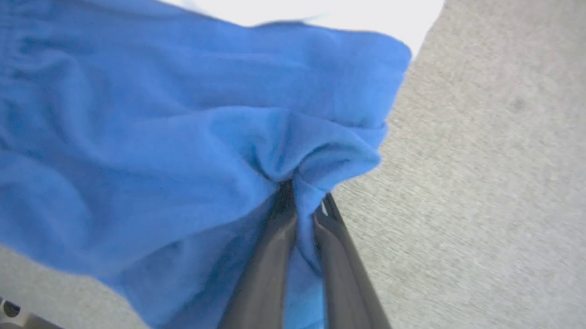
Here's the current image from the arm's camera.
Q1. Estimate the real-world distance between pixel (x=441, y=288) and pixel (x=453, y=56). Measure in mm. No need to be exact. Just the number.
A1. 125

Q2. What's the camera depth reading for pixel (x=453, y=56) (mm)? No need to be exact. Just the number.
A2. 120

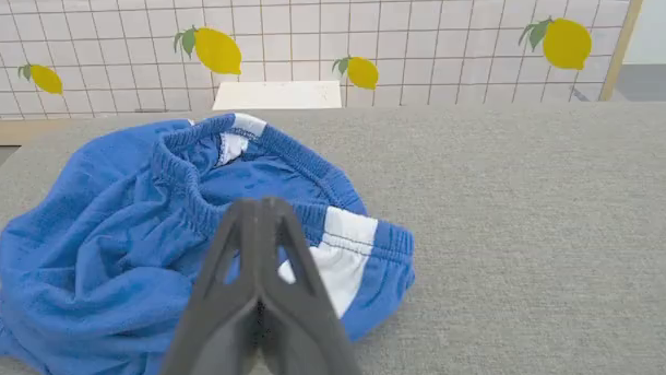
Q3. Estimate the real-world distance between pixel (x=575, y=341) and the garment located at (x=110, y=273). Measure in mm. No need to be exact. Just the number.
A3. 218

Q4. What's the camera depth reading for pixel (x=575, y=341) (mm)? No need to be exact. Just the number.
A4. 269

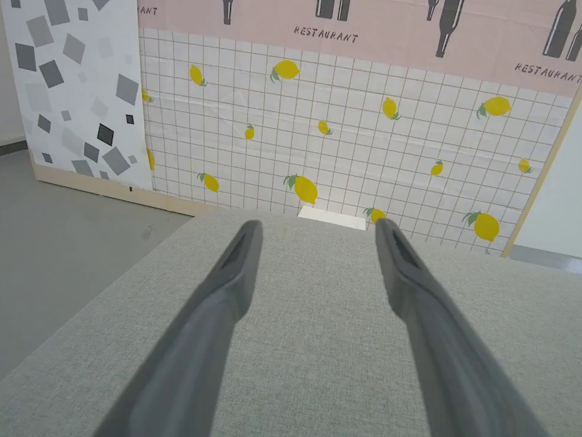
Q5. Estimate the real-world distance between pixel (x=504, y=131) and pixel (x=248, y=193). Measure in mm. No need to be exact. Just the number.
A5. 796

Q6. What's the camera depth reading for pixel (x=504, y=131) (mm)? No need to be exact. Just the number.
A6. 770

